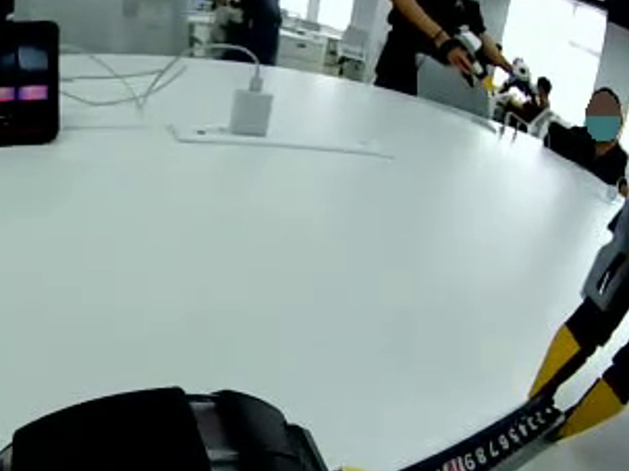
distance camera to pixel (443, 401) (centimeters) = 22.7
pixel (399, 19) range from camera (centimeters) = 145.3
pixel (200, 295) camera depth (centimeters) = 23.9
